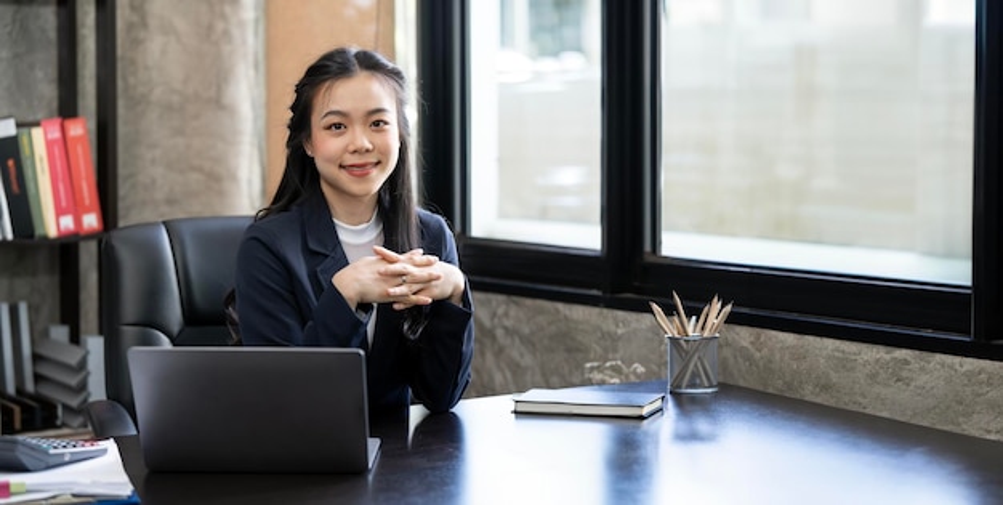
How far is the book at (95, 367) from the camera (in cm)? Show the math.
Edge pixels: (92, 335), (97, 400)
Actual span: about 16.5 cm
Span in the image = sqrt((97 - 92)^2 + (400 - 335)^2) = 65 px
Focal length: about 1460 px
Depth = focal length * actual span / span in the image = 1460 * 16.5 / 65 = 370.6 cm
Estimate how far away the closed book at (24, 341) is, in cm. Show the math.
Edge pixels: (19, 300), (26, 393)
Actual span: about 23.5 cm
Span in the image = sqrt((26 - 19)^2 + (393 - 300)^2) = 93 px
Depth = focal length * actual span / span in the image = 1460 * 23.5 / 93 = 368.9 cm
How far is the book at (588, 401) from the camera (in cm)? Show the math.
Edge pixels: (512, 399), (662, 405)
Actual span: about 23.4 cm
Span in the image = sqrt((662 - 512)^2 + (405 - 399)^2) = 150 px
Depth = focal length * actual span / span in the image = 1460 * 23.4 / 150 = 227.8 cm
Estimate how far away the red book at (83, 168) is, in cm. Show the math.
Edge pixels: (73, 117), (92, 233)
Actual span: about 29.3 cm
Span in the image = sqrt((92 - 73)^2 + (233 - 117)^2) = 118 px
Depth = focal length * actual span / span in the image = 1460 * 29.3 / 118 = 362.5 cm
